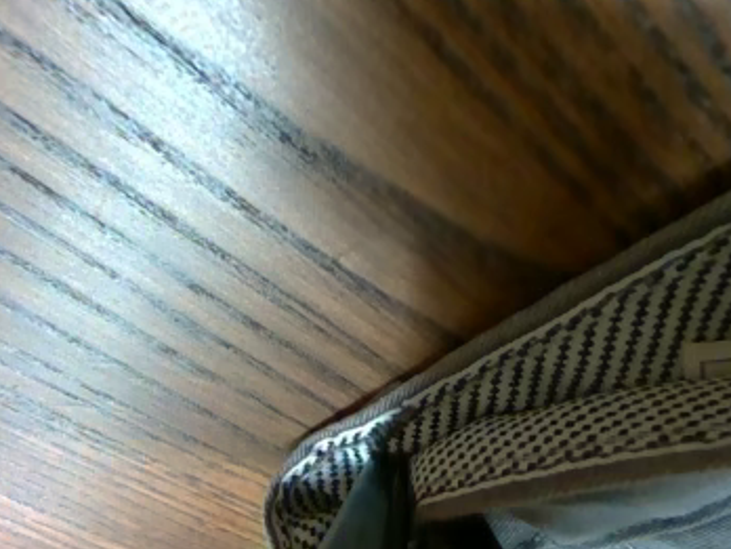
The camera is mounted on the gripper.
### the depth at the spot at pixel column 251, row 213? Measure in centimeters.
The spot at pixel column 251, row 213 sits about 6.9 cm away.

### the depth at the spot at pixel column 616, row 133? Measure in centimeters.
The spot at pixel column 616, row 133 sits about 5.6 cm away.

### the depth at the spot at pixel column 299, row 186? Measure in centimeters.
The spot at pixel column 299, row 186 sits about 6.6 cm away.

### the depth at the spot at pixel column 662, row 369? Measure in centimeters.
The spot at pixel column 662, row 369 sits about 7.3 cm away.

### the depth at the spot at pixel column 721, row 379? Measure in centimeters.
The spot at pixel column 721, row 379 sits about 7.1 cm away.

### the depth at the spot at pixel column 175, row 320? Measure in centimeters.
The spot at pixel column 175, row 320 sits about 8.4 cm away.

